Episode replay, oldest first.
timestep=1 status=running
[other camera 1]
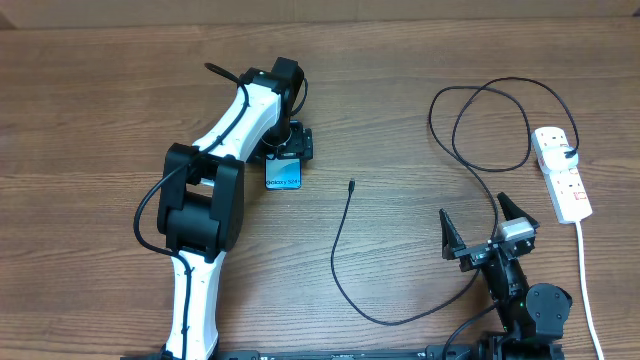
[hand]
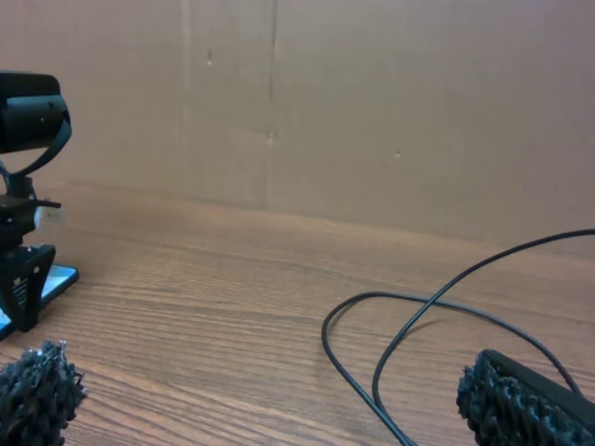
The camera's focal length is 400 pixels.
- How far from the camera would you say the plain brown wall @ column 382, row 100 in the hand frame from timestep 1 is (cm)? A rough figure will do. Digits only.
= 56
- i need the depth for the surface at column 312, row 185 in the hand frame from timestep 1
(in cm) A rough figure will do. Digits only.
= 63
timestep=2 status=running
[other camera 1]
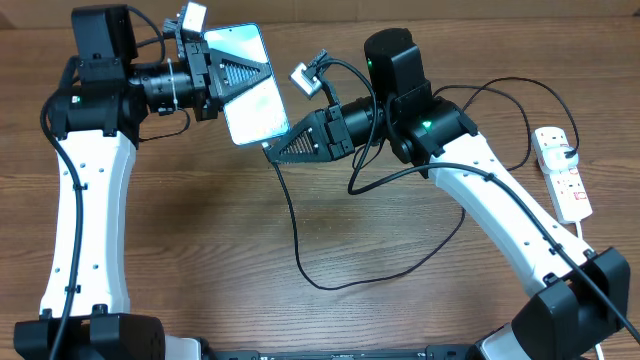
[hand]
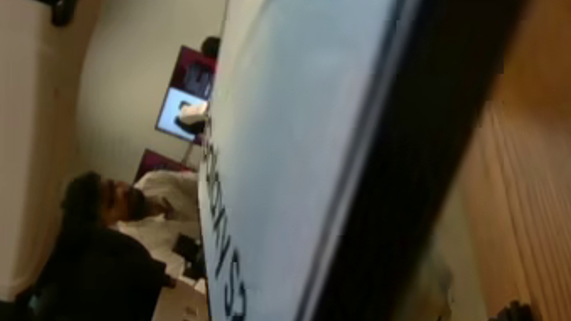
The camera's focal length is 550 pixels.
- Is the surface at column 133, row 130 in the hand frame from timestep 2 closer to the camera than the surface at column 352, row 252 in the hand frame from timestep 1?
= no
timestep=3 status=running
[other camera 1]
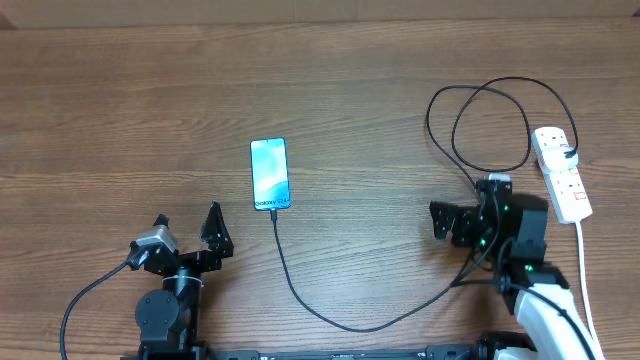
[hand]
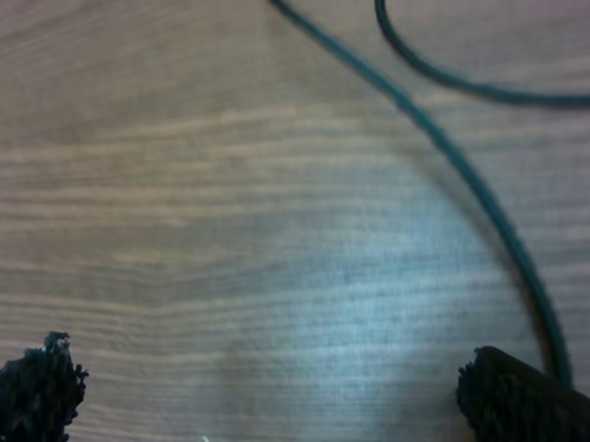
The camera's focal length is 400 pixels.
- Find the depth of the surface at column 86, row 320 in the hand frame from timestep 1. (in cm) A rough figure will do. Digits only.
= 38
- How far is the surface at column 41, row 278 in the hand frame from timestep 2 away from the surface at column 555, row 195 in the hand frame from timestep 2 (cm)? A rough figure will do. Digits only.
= 50
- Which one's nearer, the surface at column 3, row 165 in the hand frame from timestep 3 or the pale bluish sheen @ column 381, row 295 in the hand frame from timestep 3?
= pale bluish sheen @ column 381, row 295 in the hand frame from timestep 3
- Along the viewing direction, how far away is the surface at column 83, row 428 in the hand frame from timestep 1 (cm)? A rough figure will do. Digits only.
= 28
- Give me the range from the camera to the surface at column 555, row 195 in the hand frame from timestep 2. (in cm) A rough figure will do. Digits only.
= 57
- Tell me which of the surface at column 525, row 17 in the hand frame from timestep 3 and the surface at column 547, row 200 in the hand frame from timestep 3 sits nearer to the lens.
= surface at column 547, row 200 in the hand frame from timestep 3
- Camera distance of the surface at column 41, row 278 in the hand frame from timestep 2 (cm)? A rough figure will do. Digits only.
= 31
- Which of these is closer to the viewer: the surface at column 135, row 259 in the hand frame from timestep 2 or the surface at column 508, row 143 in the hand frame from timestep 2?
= surface at column 135, row 259 in the hand frame from timestep 2
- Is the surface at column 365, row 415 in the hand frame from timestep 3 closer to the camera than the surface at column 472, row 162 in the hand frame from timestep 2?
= yes
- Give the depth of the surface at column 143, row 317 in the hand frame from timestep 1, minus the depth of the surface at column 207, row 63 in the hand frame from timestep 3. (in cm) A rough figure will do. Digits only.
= 19
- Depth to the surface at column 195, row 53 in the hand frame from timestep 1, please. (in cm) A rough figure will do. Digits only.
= 59
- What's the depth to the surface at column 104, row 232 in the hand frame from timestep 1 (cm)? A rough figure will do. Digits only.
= 55
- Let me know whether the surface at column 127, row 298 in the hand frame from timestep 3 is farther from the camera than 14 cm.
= yes
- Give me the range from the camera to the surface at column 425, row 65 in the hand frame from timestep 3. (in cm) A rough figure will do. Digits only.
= 17
